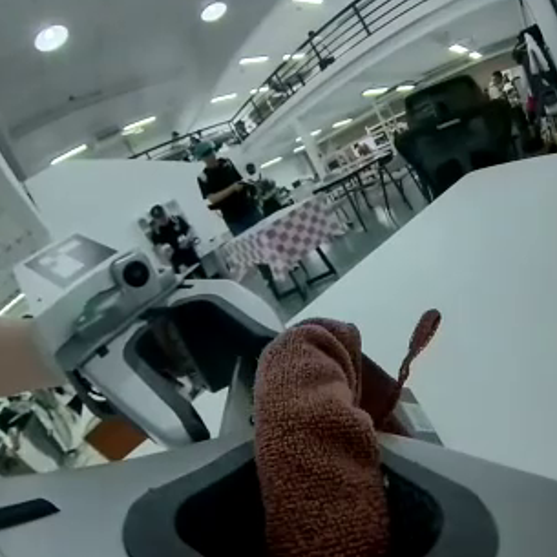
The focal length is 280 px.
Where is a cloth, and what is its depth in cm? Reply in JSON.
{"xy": [305, 227], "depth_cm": 203.4}
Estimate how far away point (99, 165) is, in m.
3.237
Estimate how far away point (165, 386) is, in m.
0.119
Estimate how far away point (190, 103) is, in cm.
492.5
